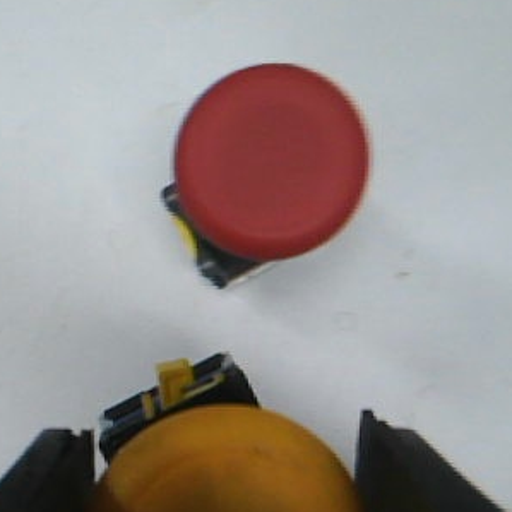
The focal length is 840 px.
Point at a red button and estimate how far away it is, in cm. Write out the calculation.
Location: (273, 154)
Edges: (271, 64), (271, 259)
Apparent size = 259 - 64 = 195 px
Actual size ~ 3.7 cm
Distance from the camera = focal length * actual size / apparent size = 840 * 3.7 / 195 = 15.9 cm
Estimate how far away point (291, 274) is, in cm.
23.2
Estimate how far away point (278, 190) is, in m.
0.157
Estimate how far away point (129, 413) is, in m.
0.143
